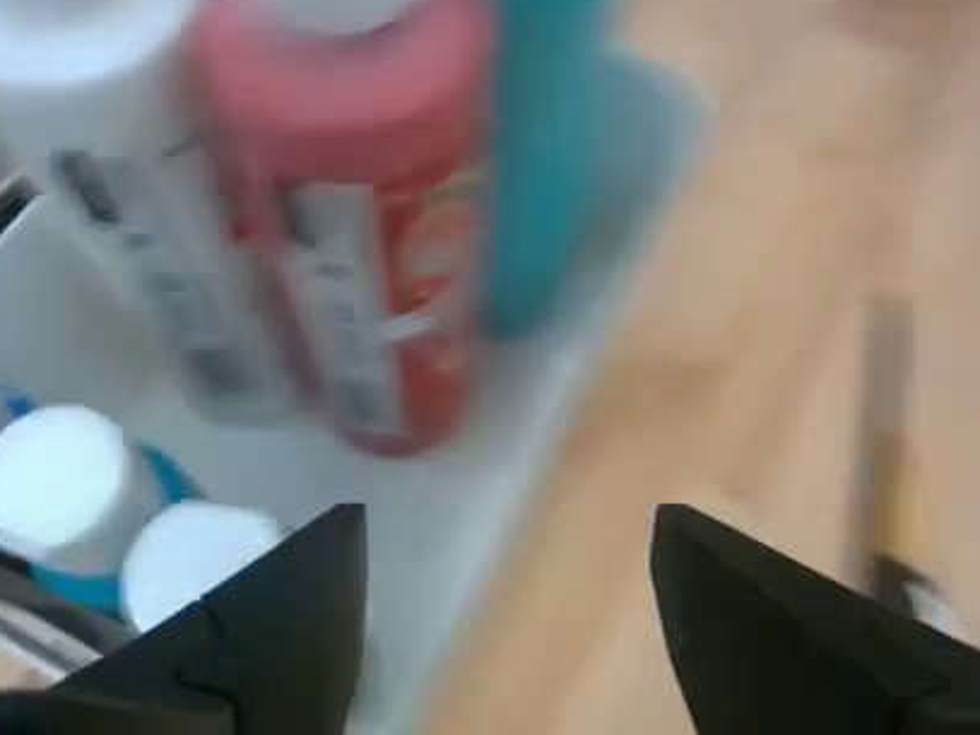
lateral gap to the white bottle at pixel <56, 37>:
left by 8 cm
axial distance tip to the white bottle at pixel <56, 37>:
4 cm
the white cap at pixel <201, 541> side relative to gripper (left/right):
left
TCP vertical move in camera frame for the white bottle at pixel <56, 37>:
up
